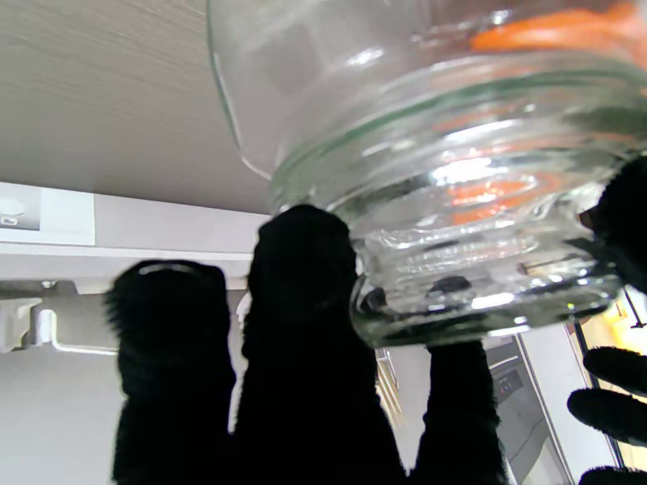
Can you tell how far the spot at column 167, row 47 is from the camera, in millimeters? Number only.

214

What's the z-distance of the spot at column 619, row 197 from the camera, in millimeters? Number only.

67

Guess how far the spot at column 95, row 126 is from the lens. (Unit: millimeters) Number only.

274

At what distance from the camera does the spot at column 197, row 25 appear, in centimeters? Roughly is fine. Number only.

20

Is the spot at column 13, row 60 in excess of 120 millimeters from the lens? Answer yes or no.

yes

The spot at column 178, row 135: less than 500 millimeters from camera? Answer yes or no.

yes

